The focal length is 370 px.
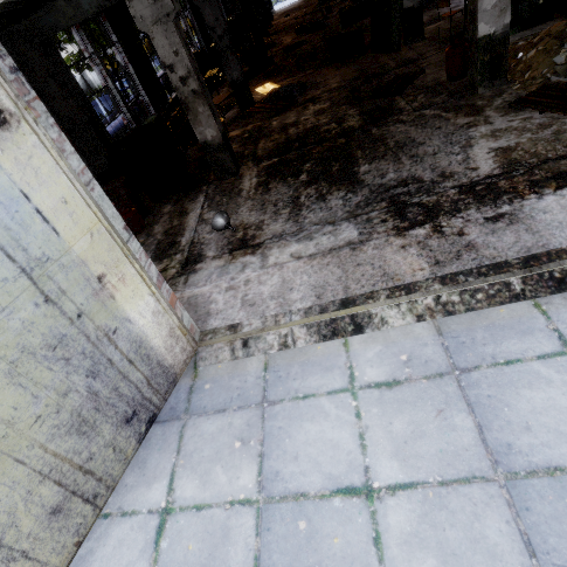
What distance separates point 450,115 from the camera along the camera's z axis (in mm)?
7821

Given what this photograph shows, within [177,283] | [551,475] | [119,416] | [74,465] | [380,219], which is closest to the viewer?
[551,475]

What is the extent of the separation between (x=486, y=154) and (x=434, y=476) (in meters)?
5.26

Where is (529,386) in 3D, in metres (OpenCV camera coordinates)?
(2.18, 0.92, 3.43)

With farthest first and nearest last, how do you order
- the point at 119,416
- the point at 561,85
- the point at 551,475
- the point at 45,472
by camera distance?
the point at 561,85 → the point at 119,416 → the point at 45,472 → the point at 551,475

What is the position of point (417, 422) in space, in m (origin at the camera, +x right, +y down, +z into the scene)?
(1.23, 1.29, 3.49)

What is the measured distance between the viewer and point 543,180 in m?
5.35

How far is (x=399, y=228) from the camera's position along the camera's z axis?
558 cm

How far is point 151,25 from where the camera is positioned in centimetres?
725

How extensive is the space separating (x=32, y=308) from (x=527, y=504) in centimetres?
419

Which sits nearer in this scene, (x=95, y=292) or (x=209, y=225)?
(x=95, y=292)

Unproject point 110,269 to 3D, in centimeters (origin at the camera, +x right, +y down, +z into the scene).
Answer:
(-180, -14, 379)

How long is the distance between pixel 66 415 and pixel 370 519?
2810 mm

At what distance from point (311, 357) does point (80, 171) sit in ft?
10.4

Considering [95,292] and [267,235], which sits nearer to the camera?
[95,292]

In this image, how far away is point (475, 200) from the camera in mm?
5500

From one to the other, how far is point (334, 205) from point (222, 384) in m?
3.75

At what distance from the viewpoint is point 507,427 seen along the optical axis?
3.23 meters

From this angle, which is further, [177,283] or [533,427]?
[177,283]

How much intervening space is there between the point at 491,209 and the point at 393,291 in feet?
6.27

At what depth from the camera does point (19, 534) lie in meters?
2.96

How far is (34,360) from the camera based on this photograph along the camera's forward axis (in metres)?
3.09

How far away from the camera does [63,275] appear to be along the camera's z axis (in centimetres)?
334
